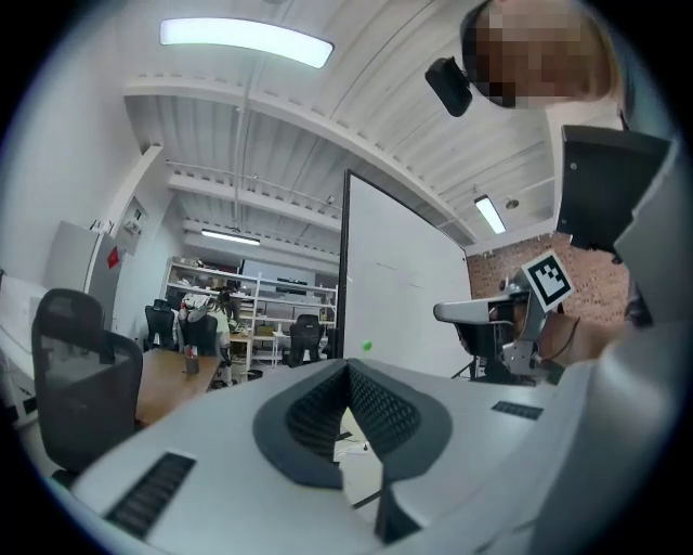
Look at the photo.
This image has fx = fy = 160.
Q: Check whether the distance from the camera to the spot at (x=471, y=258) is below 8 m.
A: Yep.
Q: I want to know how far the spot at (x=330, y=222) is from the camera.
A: 3.24 m.
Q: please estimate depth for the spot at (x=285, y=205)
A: 2.78 m.
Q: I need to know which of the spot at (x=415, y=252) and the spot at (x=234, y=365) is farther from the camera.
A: The spot at (x=234, y=365).
